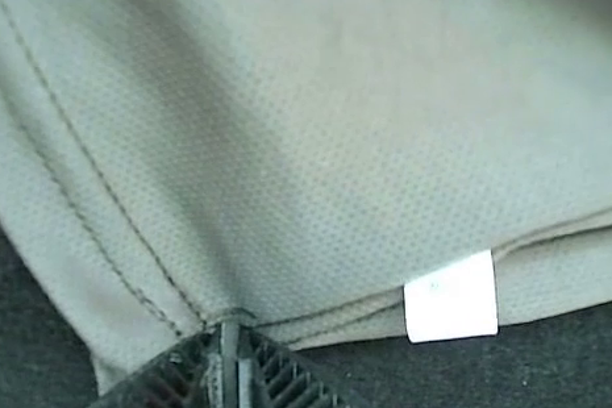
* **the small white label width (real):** 25 millimetres
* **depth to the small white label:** 154 millimetres
